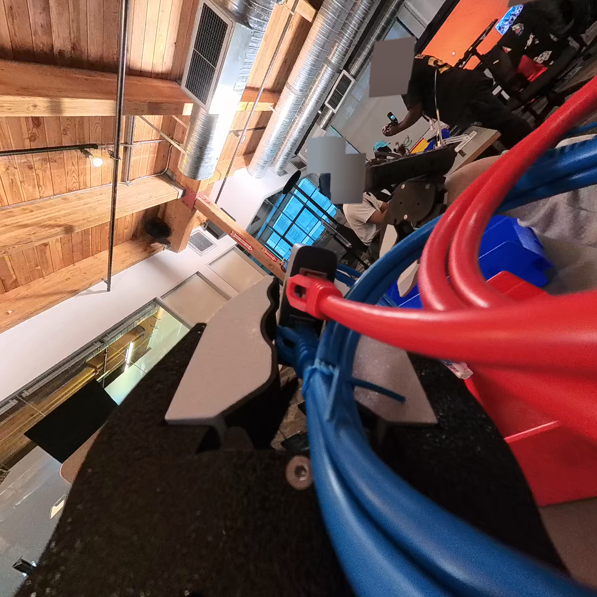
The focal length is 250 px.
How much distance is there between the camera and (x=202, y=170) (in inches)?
116.56

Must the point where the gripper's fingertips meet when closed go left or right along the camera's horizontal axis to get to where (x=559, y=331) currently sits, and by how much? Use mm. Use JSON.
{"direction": "right", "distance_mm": 29}

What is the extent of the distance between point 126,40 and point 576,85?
399.2 cm

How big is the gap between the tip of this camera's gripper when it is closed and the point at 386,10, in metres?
6.524

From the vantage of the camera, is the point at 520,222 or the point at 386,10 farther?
the point at 386,10

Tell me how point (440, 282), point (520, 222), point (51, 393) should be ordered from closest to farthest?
point (440, 282)
point (520, 222)
point (51, 393)

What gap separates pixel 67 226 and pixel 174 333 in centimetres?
200.2

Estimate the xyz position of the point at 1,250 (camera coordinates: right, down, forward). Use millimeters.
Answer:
(-2602, -424, 2196)

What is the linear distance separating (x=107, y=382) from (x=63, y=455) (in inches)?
107.89

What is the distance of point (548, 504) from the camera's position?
0.223 m

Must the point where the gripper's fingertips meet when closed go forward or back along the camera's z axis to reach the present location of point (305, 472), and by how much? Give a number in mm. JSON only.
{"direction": "back", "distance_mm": 92}

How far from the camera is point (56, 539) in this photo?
4.4 centimetres

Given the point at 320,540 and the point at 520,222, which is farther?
the point at 520,222

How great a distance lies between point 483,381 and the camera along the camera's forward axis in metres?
0.354

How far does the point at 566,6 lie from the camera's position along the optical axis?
2.383m

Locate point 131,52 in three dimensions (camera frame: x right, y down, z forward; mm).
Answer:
(-1531, -2263, 2303)

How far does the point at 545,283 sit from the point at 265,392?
508mm

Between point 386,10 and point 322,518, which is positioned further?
point 386,10

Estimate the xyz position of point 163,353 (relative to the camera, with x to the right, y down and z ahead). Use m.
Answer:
(-2.020, 0.816, 3.745)

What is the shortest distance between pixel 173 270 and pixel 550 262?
4.896m

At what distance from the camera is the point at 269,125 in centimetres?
450.5

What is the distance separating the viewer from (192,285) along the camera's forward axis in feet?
15.086

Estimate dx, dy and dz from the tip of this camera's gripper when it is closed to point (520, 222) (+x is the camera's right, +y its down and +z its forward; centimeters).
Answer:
(29.6, -9.3, 19.1)

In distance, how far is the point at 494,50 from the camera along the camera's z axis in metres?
2.655

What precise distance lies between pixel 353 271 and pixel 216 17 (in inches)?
111.86

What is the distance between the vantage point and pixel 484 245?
47.9 centimetres

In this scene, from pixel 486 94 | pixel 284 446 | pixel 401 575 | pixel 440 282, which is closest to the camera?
pixel 401 575
